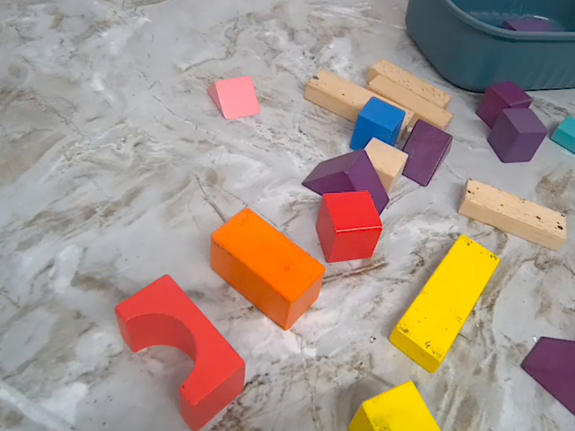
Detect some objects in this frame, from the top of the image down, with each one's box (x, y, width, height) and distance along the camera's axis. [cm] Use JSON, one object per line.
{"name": "pink block", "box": [209, 76, 51, 44], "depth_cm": 34.8}
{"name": "purple block", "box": [402, 120, 50, 66], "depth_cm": 34.6}
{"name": "purple block", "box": [303, 150, 85, 63], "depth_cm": 30.1}
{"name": "natural wooden block", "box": [459, 180, 108, 69], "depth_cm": 32.0}
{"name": "red block", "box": [316, 191, 67, 72], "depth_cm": 26.4}
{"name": "orange block", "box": [211, 209, 114, 120], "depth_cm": 23.1}
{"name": "yellow block", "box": [390, 236, 110, 136], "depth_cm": 24.5}
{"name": "red block", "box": [116, 275, 129, 156], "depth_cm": 20.8}

